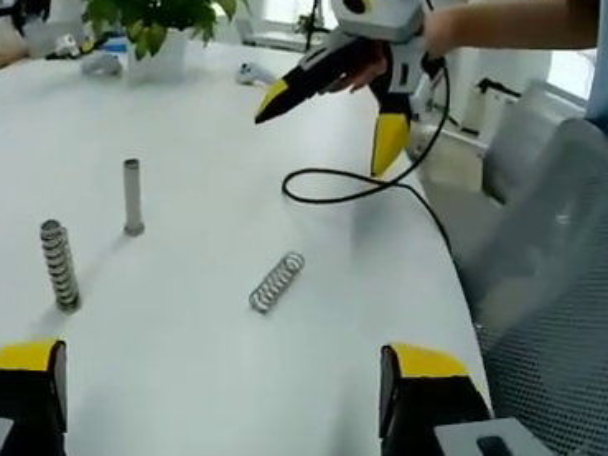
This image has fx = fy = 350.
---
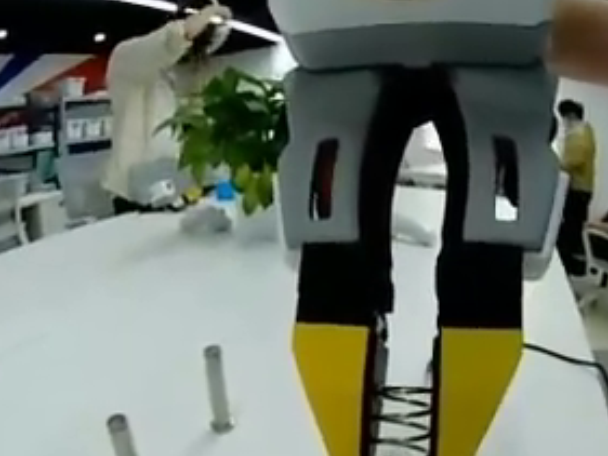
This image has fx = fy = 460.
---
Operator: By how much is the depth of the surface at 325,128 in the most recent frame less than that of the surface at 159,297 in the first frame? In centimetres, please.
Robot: 6.2 centimeters
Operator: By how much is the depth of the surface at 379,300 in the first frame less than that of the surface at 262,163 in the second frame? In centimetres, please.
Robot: 55.2 centimeters
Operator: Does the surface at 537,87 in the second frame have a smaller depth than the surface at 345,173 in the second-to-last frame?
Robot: yes
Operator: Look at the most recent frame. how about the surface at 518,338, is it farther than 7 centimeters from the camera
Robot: yes
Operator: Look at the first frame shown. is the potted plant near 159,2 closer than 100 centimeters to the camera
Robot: yes
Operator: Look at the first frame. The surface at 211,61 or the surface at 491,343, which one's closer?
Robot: the surface at 491,343
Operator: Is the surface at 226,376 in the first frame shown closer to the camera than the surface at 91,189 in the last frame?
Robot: yes
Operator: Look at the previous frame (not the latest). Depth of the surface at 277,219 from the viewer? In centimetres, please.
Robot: around 29.8 centimeters
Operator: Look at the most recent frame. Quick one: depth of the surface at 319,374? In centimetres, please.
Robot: around 10.8 centimeters
